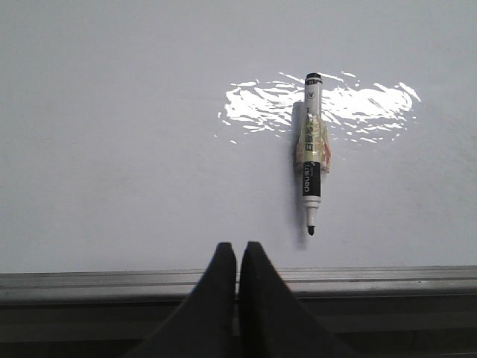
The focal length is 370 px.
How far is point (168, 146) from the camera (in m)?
0.315
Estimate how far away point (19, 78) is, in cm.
32.5
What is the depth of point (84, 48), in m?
0.342
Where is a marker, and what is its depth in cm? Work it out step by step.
Position in the image: (311, 136)
Edge pixels: (306, 224), (316, 73)
Size in the image = √((316 − 306)² + (224 − 73)²) = 151 px
True size ≈ 13.0 cm
Distance from the camera = focal length × true size ÷ size in the image = 370 × 13.0 ÷ 151 = 31.9 cm
